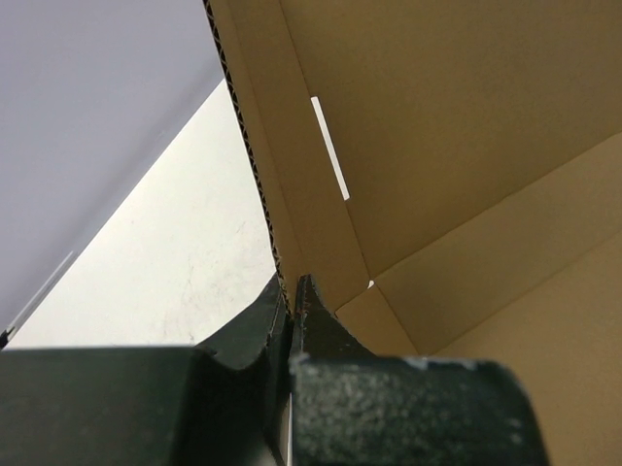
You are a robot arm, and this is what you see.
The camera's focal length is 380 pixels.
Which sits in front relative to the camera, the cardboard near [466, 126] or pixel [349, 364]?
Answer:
pixel [349, 364]
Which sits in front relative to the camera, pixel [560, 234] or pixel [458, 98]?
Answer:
pixel [458, 98]
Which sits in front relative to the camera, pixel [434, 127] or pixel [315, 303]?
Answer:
pixel [315, 303]
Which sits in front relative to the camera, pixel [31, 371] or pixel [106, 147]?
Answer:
pixel [31, 371]
